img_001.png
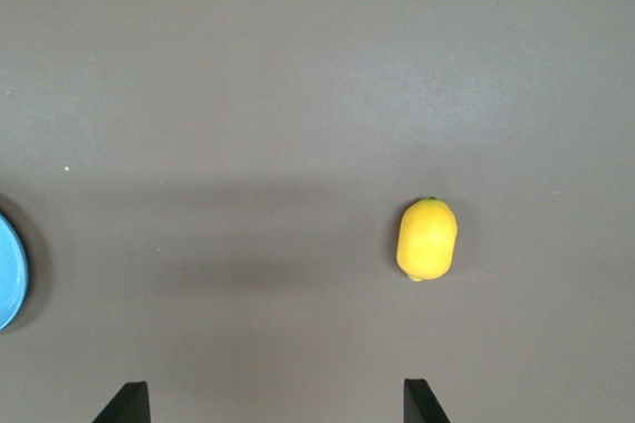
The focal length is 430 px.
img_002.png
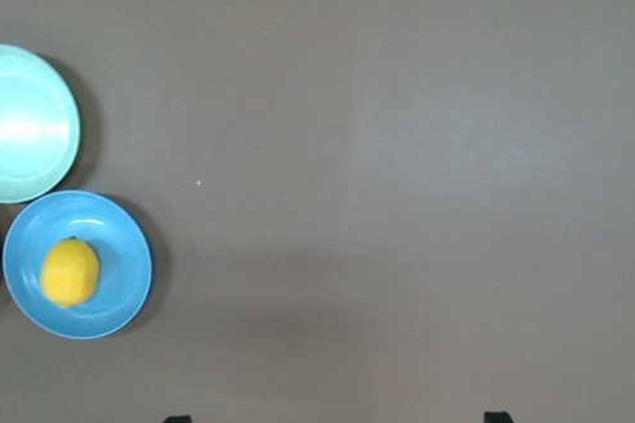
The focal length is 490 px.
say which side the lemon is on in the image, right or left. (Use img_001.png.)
Right.
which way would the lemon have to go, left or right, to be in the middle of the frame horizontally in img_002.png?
Right.
